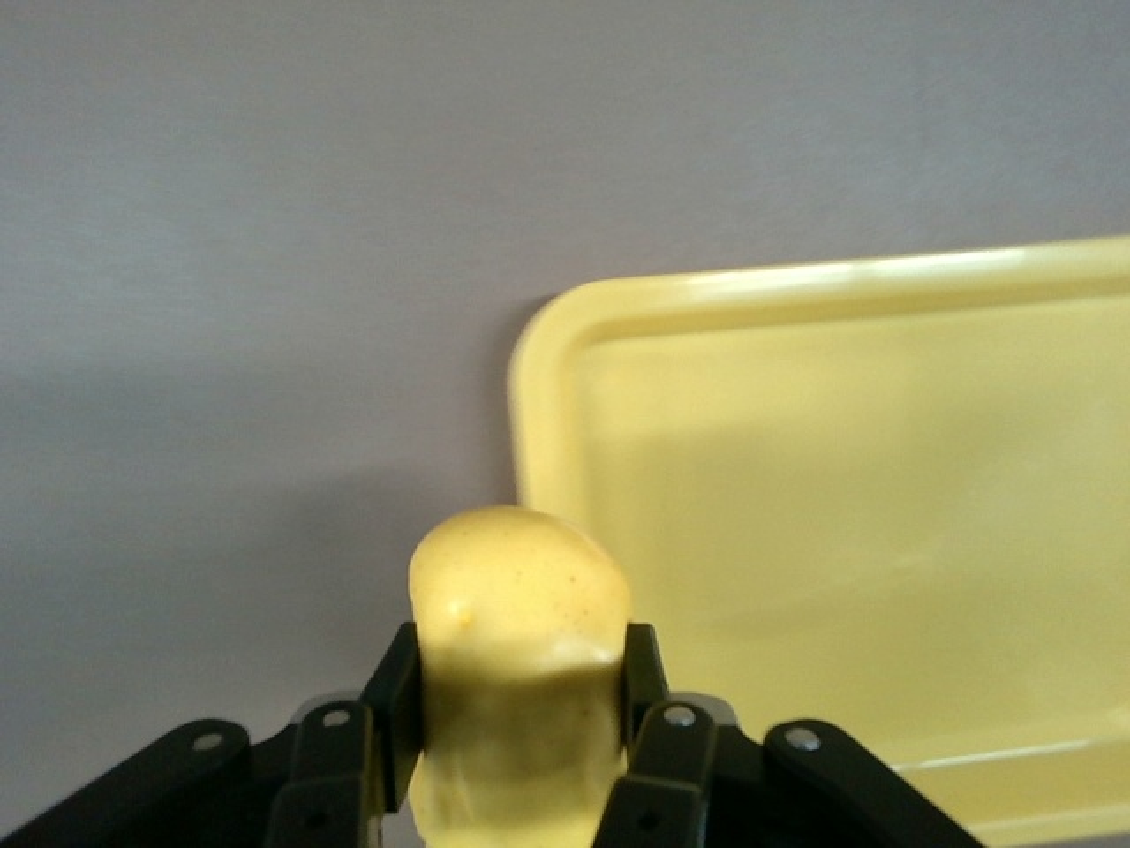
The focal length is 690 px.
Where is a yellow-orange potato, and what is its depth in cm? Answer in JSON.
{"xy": [516, 619], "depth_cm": 13.6}
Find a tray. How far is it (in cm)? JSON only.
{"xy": [848, 532], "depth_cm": 27.7}
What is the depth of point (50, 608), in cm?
25.6
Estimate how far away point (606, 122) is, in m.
0.234
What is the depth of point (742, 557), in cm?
27.3
